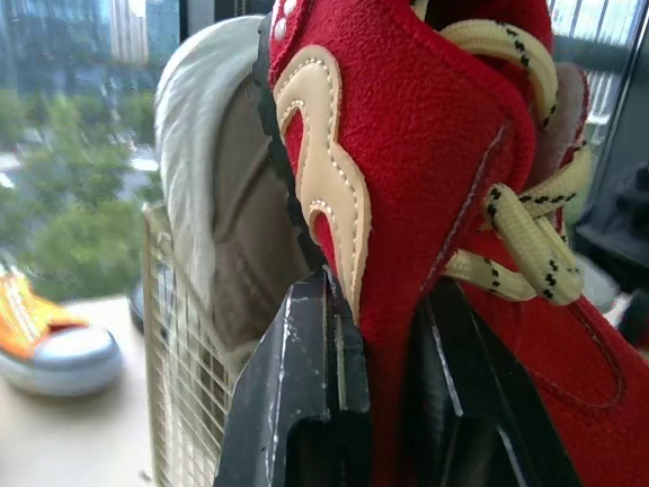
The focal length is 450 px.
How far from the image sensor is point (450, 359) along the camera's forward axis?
6.1 cm

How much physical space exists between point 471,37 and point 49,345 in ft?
1.43

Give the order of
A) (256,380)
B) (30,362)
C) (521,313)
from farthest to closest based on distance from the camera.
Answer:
(30,362) → (521,313) → (256,380)

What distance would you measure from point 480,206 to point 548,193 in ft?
0.07

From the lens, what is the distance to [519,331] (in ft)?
0.31

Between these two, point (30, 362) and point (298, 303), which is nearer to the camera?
point (298, 303)

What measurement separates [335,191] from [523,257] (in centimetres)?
3.3

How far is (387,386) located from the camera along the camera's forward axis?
69 millimetres

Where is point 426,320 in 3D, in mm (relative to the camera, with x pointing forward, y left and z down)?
(66, -15, 11)

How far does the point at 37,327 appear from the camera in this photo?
41.7 cm

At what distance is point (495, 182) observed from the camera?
69 millimetres

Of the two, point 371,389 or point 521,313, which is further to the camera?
point 521,313

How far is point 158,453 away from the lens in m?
0.29

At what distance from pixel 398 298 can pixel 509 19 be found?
0.193 feet

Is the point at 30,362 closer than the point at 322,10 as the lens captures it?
No

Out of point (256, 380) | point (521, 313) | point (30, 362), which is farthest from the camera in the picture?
point (30, 362)

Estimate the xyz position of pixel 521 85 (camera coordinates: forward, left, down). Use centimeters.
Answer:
(7.9, -3.5, -2.8)

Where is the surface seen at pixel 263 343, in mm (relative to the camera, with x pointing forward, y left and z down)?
(68, 9, 15)

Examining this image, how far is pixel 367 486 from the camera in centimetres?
6.0

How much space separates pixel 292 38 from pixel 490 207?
51 millimetres

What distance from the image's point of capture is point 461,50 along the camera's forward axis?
0.07 metres

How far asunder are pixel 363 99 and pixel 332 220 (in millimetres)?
20

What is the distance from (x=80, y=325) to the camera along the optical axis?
1.372ft
